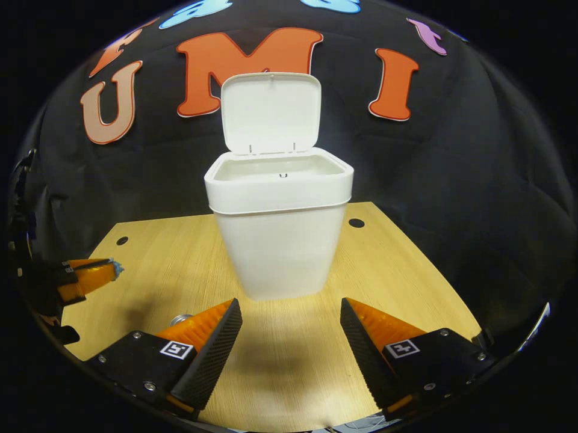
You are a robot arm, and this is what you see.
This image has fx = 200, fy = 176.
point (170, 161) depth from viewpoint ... 45.9 centimeters
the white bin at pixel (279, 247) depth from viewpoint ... 27.8 centimeters
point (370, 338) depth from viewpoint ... 8.0 centimeters
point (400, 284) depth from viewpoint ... 38.2 centimeters
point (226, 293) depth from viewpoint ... 37.6 centimeters
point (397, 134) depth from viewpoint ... 48.5 centimeters
